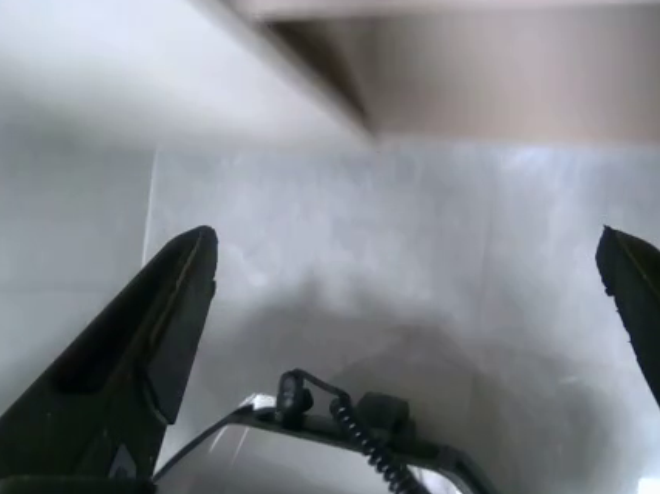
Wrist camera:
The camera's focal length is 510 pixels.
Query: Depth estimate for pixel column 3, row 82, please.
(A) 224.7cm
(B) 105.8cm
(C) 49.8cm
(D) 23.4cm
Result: (C) 49.8cm
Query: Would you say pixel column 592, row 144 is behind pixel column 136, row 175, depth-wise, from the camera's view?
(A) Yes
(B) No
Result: (B) No
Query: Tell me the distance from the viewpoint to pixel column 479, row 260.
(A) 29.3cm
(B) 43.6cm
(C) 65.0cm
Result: (C) 65.0cm
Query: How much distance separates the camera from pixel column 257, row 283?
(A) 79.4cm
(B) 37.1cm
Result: (A) 79.4cm
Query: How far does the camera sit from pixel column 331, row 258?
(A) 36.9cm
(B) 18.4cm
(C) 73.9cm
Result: (C) 73.9cm
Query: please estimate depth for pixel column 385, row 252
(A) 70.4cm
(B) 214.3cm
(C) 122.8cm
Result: (A) 70.4cm
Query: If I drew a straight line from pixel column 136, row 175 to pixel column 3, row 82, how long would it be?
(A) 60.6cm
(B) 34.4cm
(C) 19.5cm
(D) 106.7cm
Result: (B) 34.4cm
